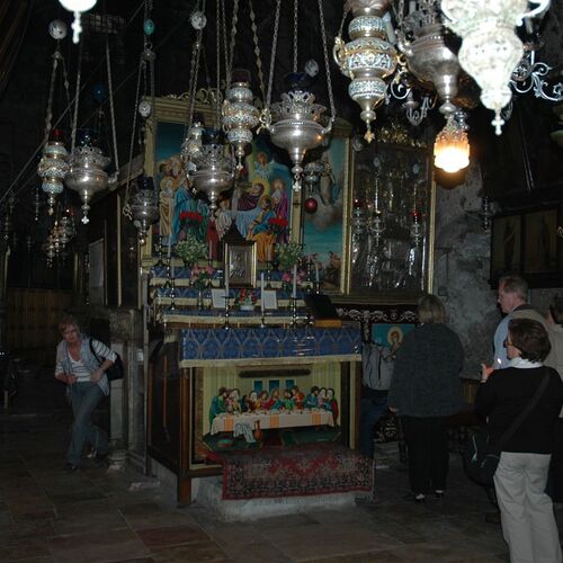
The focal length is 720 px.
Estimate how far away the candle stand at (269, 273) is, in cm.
737.9
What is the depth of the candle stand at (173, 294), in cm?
669.1
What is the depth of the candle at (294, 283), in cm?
705.1
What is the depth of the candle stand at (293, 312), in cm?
707.0
